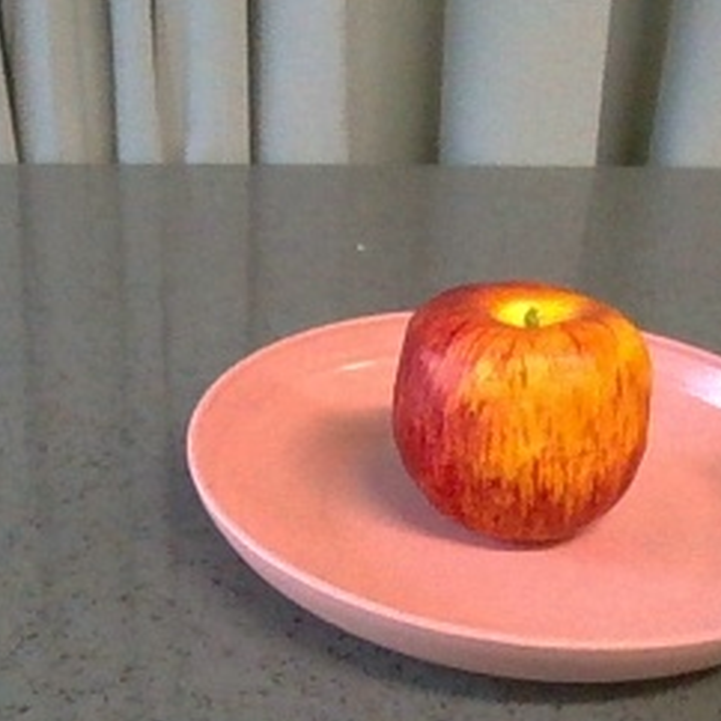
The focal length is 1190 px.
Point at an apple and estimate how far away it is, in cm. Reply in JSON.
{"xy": [522, 379], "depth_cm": 30.2}
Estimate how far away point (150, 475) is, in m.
0.382
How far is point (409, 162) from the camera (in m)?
0.741
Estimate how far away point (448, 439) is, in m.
0.313
